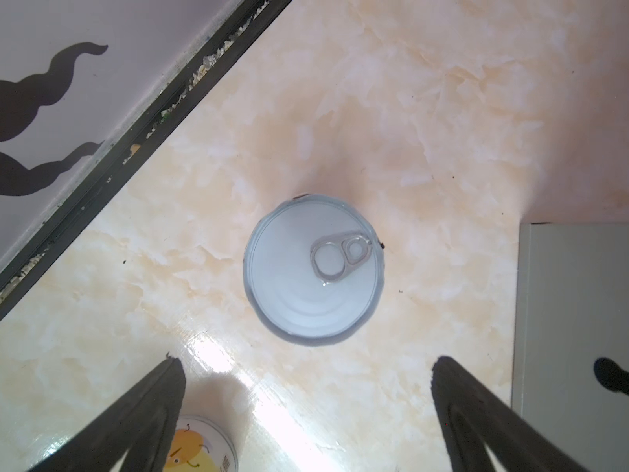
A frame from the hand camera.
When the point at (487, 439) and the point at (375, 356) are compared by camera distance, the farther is the point at (375, 356).
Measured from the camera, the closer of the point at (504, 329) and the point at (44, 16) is the point at (44, 16).
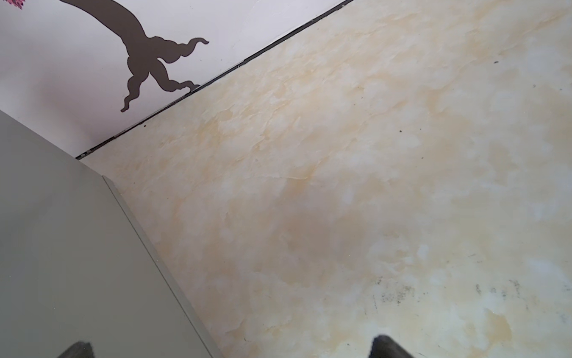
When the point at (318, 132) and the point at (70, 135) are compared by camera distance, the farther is the point at (70, 135).
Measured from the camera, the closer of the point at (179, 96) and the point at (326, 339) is the point at (326, 339).
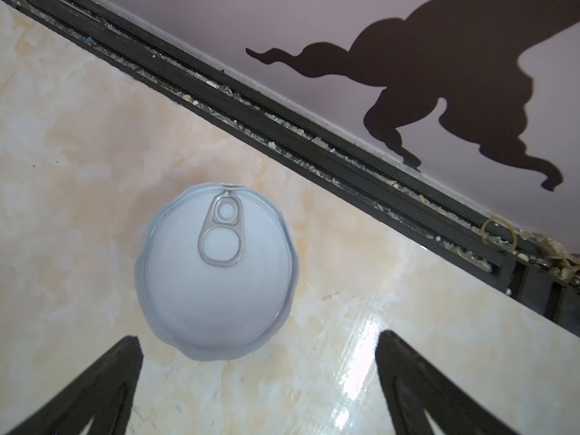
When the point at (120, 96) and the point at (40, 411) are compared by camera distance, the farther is the point at (120, 96).
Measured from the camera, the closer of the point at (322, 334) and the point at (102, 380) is the point at (102, 380).
